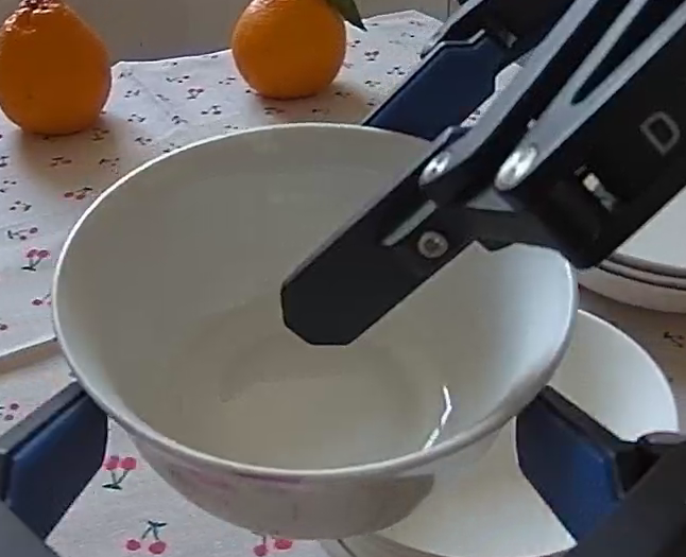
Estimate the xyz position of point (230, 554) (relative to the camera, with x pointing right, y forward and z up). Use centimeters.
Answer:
(-3.8, 26.1, -9.6)

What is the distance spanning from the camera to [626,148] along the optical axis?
0.100 meters

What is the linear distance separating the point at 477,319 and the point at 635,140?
0.078m

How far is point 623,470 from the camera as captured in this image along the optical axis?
111 mm

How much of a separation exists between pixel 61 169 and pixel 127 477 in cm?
25.0

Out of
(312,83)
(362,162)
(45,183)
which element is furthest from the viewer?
(312,83)

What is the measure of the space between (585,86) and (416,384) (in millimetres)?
91

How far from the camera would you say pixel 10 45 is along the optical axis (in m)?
0.454

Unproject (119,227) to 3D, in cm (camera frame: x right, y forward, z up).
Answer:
(-5.0, 17.3, 1.1)

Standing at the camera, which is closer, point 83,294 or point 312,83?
point 83,294

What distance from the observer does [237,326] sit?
0.184 metres

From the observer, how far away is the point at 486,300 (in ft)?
0.559

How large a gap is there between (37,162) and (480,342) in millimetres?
388

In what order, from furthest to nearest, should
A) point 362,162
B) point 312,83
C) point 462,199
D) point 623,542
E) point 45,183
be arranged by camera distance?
point 312,83 > point 45,183 > point 362,162 > point 462,199 > point 623,542

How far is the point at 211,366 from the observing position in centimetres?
17.8

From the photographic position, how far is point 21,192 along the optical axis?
447mm

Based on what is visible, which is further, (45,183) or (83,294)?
(45,183)

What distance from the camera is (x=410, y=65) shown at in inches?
23.91

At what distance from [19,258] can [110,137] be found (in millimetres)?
137

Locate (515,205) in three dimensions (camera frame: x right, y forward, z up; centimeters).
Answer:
(2.4, 10.7, 1.0)

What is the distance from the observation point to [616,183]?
0.102 m

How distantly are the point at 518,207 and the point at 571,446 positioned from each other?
44 millimetres
